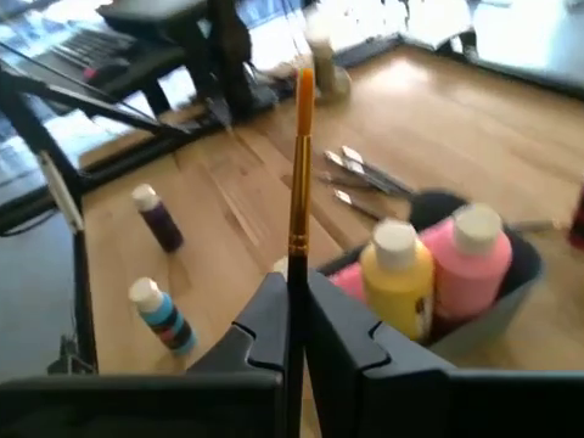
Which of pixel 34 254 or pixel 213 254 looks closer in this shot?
pixel 213 254

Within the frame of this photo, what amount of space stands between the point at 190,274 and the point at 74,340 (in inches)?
6.31

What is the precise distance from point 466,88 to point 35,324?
1877 millimetres

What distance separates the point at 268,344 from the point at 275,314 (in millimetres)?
12

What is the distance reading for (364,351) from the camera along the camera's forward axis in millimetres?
65

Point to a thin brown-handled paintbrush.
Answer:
(298, 170)

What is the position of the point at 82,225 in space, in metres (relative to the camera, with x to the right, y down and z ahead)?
(-0.358, 0.011, 0.643)

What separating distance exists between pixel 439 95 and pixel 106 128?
28.31 inches

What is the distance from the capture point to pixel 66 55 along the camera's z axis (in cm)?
115.3

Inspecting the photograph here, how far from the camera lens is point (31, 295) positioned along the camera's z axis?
1.818m

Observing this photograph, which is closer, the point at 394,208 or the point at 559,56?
the point at 394,208

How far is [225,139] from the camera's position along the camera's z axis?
2.430ft

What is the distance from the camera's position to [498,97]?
2.092ft

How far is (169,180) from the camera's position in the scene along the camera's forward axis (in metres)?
0.682

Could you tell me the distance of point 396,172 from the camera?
1.855 ft

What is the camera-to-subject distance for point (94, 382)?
0.109 ft

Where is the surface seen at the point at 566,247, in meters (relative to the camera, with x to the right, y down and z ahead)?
(0.279, 0.029, 0.423)

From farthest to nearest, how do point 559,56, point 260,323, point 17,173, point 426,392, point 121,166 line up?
point 17,173, point 559,56, point 121,166, point 260,323, point 426,392
